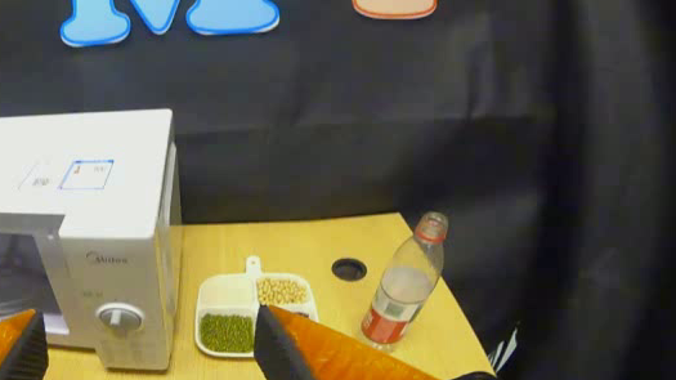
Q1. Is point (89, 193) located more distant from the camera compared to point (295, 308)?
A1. No.

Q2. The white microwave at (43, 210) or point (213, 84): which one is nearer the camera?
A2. The white microwave at (43, 210).

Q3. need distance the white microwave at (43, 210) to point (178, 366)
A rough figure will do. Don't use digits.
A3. Twenty-seven centimetres.

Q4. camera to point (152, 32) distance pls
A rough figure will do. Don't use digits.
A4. Forty-eight centimetres.

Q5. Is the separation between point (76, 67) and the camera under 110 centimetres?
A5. Yes.

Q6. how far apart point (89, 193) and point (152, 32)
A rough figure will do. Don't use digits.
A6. Thirty-two centimetres.

